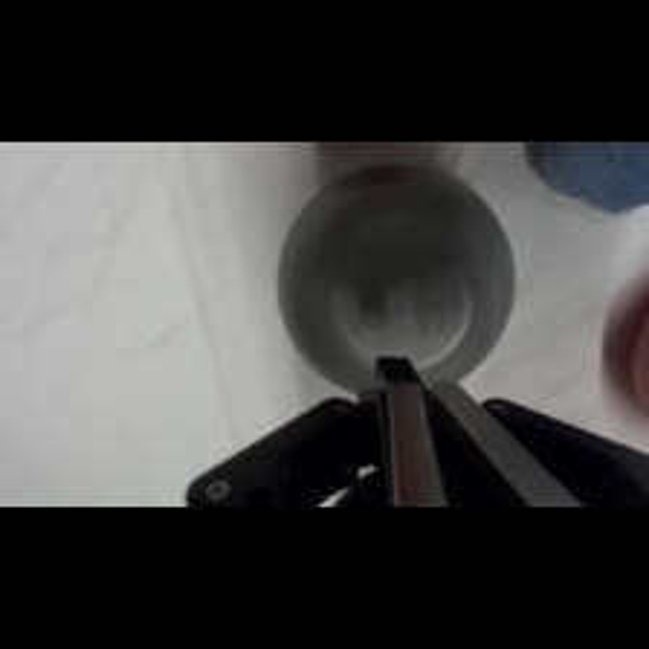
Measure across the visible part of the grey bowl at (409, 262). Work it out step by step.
True span: about 15.5 cm
Opposite edges: (278, 287), (515, 265)
Span in pixels = sqrt((515 - 278)^2 + (287 - 265)^2) = 238 px
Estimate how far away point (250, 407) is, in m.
0.31
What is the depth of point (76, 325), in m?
0.29
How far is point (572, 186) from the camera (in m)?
0.22
